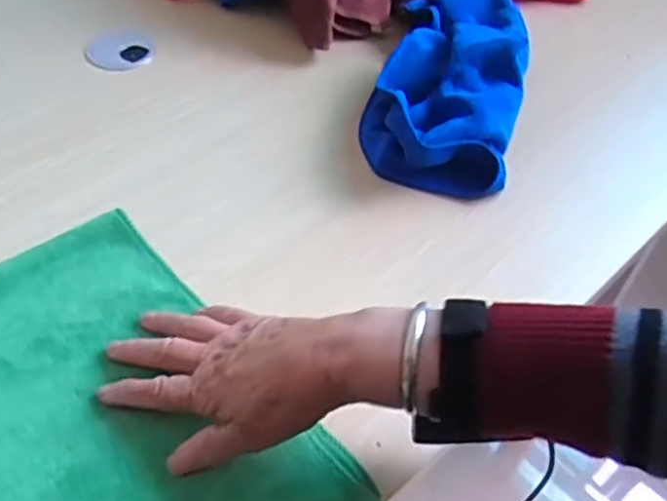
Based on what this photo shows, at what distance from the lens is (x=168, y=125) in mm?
641

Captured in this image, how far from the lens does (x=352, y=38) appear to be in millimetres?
737

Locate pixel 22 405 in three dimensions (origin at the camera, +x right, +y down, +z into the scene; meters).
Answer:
(-0.190, 0.095, 0.424)

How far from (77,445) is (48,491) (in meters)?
0.029

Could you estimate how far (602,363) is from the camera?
30.2 cm

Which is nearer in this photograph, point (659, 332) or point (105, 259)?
point (659, 332)

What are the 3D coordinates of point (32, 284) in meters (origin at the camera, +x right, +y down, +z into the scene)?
(-0.212, 0.024, 0.487)

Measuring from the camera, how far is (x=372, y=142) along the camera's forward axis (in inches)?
23.95

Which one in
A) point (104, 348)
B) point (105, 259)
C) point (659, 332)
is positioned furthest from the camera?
point (105, 259)

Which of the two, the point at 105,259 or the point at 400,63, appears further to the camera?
the point at 400,63

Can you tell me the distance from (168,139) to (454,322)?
0.387 metres

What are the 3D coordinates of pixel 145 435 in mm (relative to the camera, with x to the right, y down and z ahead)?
(-113, 111, 413)

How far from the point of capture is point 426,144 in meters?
0.559

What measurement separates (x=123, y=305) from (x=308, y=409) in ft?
0.594

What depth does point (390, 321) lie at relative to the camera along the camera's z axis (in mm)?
356

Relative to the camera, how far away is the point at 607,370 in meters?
0.301

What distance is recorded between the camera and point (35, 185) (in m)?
0.595

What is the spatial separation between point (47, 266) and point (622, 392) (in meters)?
0.392

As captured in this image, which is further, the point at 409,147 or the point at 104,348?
the point at 409,147

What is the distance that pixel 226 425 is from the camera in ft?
1.258

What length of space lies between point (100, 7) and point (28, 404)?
520mm

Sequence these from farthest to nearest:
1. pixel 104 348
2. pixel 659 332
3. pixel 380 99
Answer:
pixel 380 99, pixel 104 348, pixel 659 332

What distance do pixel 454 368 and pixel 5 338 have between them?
303mm
